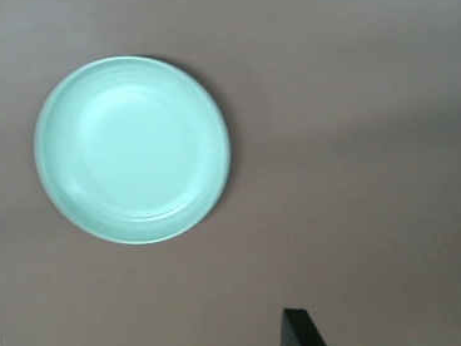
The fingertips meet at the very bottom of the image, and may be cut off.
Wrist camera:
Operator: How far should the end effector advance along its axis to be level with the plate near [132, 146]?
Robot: 35.9 cm
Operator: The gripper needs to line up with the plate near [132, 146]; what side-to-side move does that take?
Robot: 3.1 cm to the left
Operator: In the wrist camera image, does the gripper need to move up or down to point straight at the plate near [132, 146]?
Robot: Up
